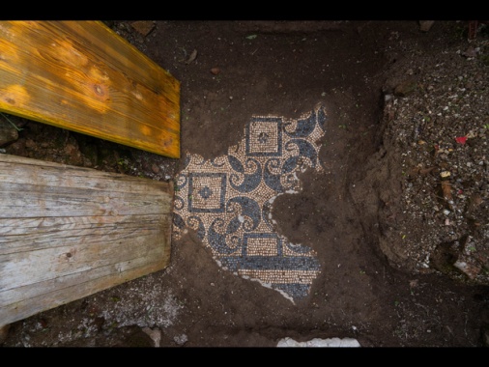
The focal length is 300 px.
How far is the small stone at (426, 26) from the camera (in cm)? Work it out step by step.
Edge pixels: (418, 22), (434, 22)
Real size: about 4.7 cm
Apparent size = 434 - 418 = 16 px
Depth = focal length * real size / apparent size = 300 * 4.7 / 16 = 88.1 cm
